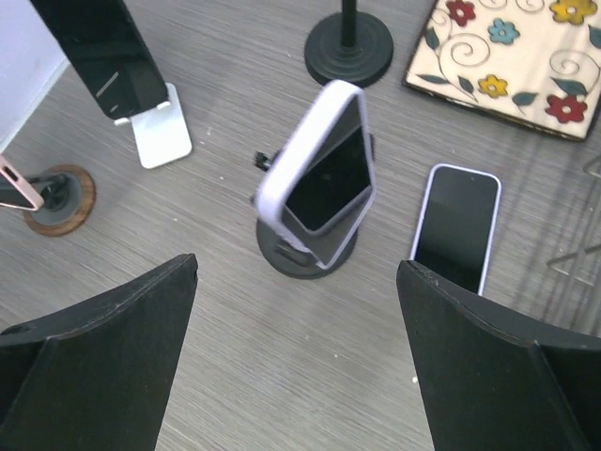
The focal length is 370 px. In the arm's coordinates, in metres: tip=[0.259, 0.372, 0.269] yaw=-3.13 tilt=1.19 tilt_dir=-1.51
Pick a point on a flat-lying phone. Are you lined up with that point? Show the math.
Flat-lying phone: at (459, 225)
Spot straight below the gripper: (330, 315)
Offset right in the image ≈ 0.139 m
Offset up in the image ≈ 0.091 m
Image right, in the arm's axes = (cos(yaw), sin(yaw)) = (cos(-3.13), sin(-3.13)) = (-1.000, -0.012)
Image up, in the arm's axes = (-sin(yaw), cos(yaw)) = (0.012, -1.000)
Move = offset right × image right + offset up × image up = 0.139 × (-1.000, -0.012) + 0.091 × (0.012, -1.000) = (-0.138, -0.093) m
Target = tip + move = (0.259, 0.372) + (-0.138, -0.093) = (0.121, 0.279) m
Distance to move = √((-0.138)² + (-0.093)²) = 0.166 m
Lined up (within 0.02 m)? 0.166 ≥ 0.02, so no
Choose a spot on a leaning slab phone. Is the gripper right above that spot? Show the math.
Leaning slab phone: at (103, 47)
Spot straight below the gripper: (330, 315)
Offset right in the image ≈ -0.213 m
Offset up in the image ≈ 0.250 m
Image right, in the arm's axes = (cos(yaw), sin(yaw)) = (cos(-3.13), sin(-3.13)) = (-1.000, -0.012)
Image up, in the arm's axes = (-sin(yaw), cos(yaw)) = (0.012, -1.000)
Move = offset right × image right + offset up × image up = -0.213 × (-1.000, -0.012) + 0.250 × (0.012, -1.000) = (0.216, -0.247) m
Target = tip + move = (0.259, 0.372) + (0.216, -0.247) = (0.475, 0.125) m
Distance to move = √(0.216² + (-0.247)²) = 0.328 m
Lined up (within 0.02 m)? 0.328 ≥ 0.02, so no
